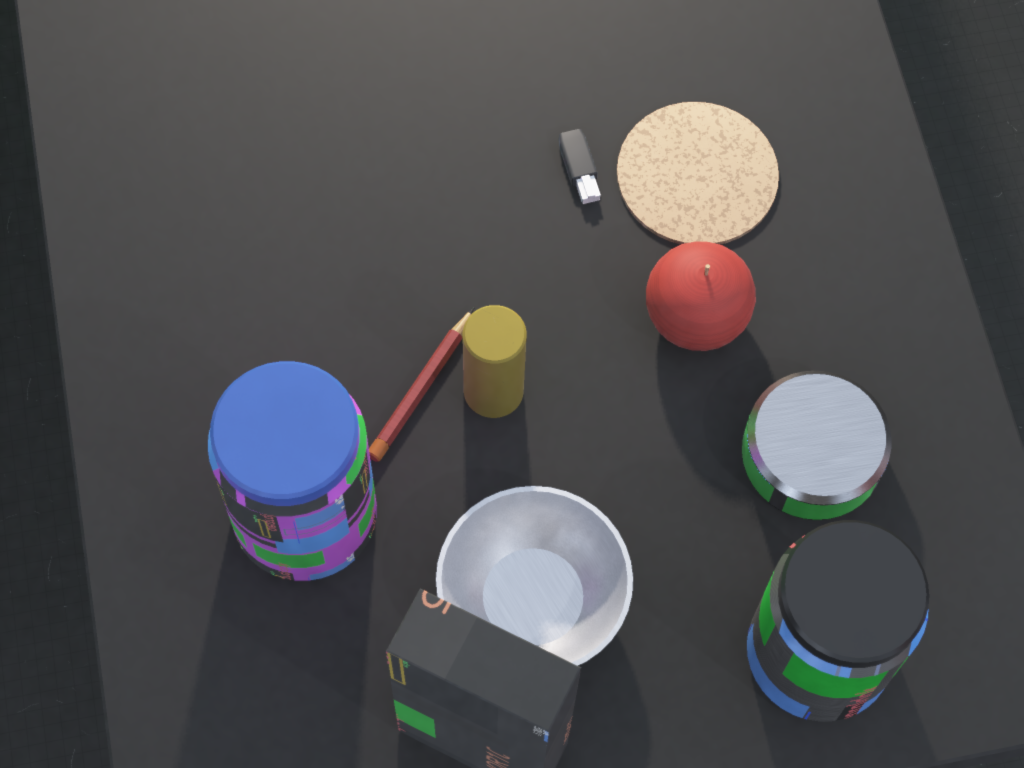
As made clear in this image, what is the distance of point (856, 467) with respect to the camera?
115.6 centimetres

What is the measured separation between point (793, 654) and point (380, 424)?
300 mm

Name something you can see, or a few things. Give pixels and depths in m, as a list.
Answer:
- bowl (539, 570): 1.161 m
- jar (294, 470): 1.038 m

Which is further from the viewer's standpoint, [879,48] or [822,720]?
[879,48]

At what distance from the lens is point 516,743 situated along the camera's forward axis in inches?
39.72

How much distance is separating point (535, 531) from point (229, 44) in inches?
15.52

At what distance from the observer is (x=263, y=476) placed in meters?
1.036

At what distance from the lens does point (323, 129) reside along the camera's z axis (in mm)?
1279

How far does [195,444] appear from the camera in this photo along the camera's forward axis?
119.2 cm

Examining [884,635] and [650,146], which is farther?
[650,146]

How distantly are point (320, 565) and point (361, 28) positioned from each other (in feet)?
1.252

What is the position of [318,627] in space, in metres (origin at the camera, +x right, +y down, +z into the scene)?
(-0.112, 0.141, 1.149)

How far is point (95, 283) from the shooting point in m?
1.233

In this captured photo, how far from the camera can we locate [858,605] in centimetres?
103.1

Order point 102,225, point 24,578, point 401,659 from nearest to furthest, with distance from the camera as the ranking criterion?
point 401,659
point 102,225
point 24,578

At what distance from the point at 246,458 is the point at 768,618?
291mm

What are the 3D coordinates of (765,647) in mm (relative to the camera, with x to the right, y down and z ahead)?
(139, 144, 1085)

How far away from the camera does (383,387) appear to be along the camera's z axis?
3.966 feet
